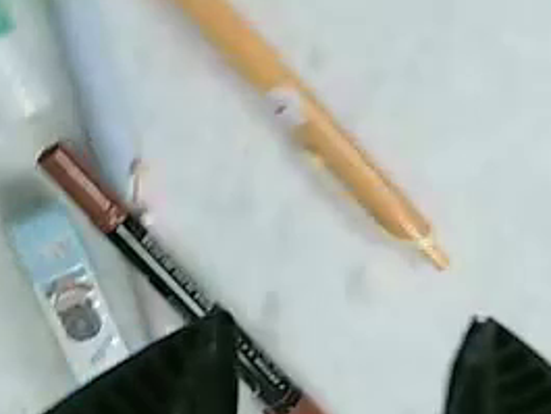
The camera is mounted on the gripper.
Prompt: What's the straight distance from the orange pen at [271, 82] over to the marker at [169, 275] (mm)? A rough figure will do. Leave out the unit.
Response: 65

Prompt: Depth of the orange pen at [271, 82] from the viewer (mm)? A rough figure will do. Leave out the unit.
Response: 280

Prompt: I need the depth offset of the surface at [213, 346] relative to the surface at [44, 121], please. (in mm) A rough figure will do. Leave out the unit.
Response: -132

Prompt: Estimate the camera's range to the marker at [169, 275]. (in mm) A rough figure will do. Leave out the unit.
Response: 276

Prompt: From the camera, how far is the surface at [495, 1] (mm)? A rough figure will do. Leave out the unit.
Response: 304

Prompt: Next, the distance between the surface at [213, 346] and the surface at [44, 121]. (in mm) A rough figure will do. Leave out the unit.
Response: 150

